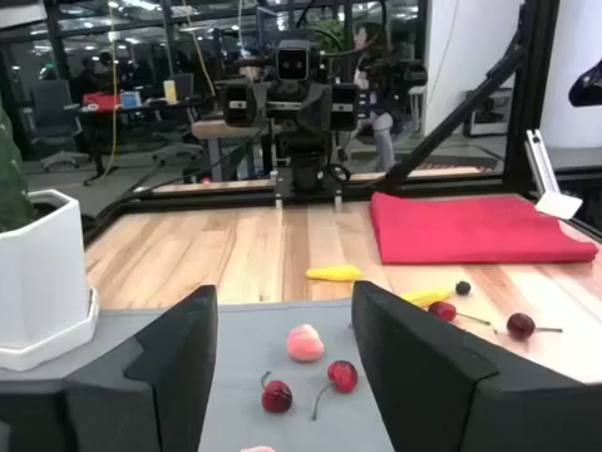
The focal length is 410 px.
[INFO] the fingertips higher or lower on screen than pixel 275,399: Higher.
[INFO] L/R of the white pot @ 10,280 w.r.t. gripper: Left.
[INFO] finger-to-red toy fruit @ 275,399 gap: 22.6 centimetres.
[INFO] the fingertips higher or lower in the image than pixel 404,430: Higher.
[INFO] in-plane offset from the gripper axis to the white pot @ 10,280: Left by 21.3 centimetres and down by 10.4 centimetres.
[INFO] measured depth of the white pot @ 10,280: 34.8 centimetres.
